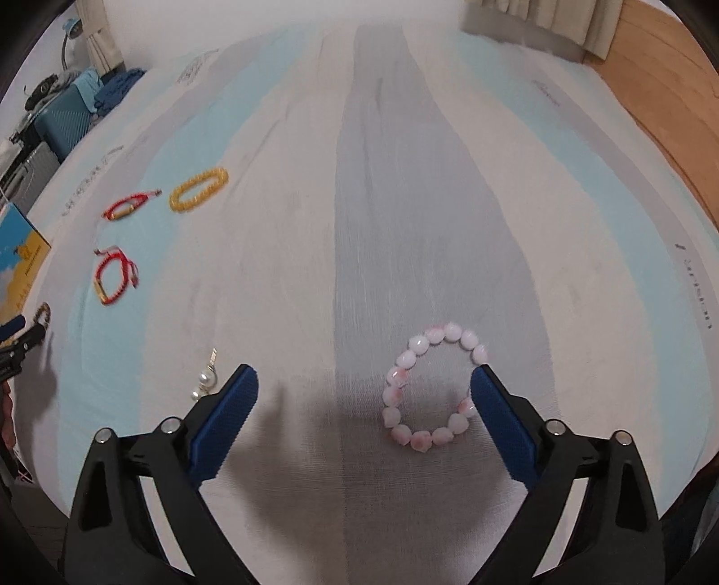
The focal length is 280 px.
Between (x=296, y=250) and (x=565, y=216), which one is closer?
(x=296, y=250)

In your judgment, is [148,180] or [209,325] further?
[148,180]

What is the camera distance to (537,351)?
0.538 ft

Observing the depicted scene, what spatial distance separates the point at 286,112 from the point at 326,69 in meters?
0.232

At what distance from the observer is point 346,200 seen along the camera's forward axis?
0.223 meters

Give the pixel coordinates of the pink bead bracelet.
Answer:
(433, 389)

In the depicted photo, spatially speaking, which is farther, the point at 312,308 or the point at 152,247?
the point at 152,247

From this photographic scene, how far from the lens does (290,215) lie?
0.702 ft

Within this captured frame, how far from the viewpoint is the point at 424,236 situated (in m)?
0.206

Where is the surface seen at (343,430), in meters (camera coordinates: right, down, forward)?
(-0.013, 0.078, 0.143)

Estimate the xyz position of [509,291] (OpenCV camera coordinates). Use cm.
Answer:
(10.4, -0.1, 18.5)

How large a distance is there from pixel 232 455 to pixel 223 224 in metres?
0.181

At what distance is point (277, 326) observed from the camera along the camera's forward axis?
0.556 feet

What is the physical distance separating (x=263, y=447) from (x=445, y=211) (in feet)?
0.719

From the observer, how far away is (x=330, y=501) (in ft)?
0.403

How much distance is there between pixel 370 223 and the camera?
21.1cm

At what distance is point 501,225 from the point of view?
21.5 centimetres

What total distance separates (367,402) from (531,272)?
0.158m
